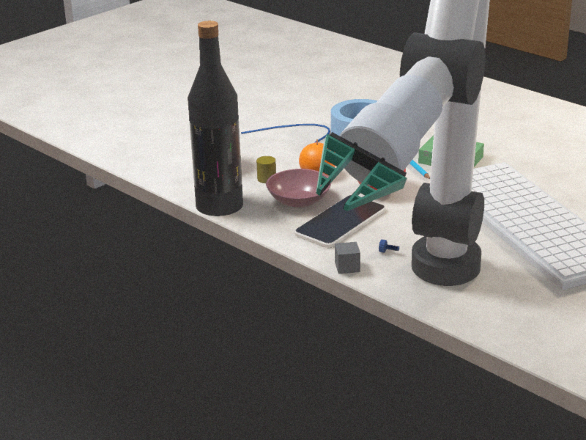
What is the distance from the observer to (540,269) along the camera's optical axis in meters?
1.610

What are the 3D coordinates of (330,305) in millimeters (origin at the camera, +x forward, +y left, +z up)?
(2841, -94, -213)

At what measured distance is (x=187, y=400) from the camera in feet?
8.277

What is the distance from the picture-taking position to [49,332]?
2768 millimetres

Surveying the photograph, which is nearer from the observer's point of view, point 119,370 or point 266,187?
point 266,187

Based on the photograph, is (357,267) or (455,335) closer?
(455,335)

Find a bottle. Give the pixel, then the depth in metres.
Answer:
(214, 131), 1.714 metres

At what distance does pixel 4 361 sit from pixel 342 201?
1.204m

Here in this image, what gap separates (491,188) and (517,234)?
0.149 metres

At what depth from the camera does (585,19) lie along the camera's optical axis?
446.3 cm

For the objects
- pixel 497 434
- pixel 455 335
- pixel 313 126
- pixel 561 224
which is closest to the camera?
pixel 455 335

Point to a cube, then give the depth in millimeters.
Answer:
[347, 257], 1614 millimeters

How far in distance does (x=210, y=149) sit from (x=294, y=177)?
18.2 cm

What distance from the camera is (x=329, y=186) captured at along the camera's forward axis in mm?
1796

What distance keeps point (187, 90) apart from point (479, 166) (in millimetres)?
634

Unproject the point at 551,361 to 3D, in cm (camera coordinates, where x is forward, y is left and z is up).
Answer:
(143.0, -32.5, -17.7)

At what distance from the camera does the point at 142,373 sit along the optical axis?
8.571ft

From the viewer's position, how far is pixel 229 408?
249.2cm

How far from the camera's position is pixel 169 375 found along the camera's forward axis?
260.3cm
